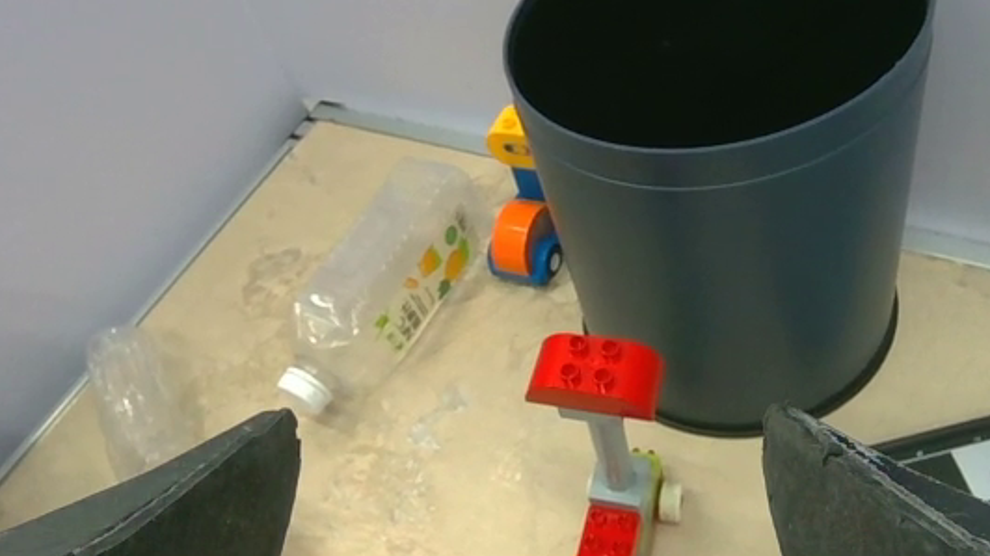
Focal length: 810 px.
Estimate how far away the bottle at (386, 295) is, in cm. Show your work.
True size ≈ 9.4 cm
Opposite edges: (331, 253), (425, 324)
Size in the image = √((425 − 331)² + (324 − 253)²) = 118 px
Depth = focal length × true size / size in the image = 810 × 9.4 / 118 = 64.5 cm
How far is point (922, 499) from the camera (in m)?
0.097
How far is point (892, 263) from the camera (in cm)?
49.8
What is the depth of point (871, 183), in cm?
40.5
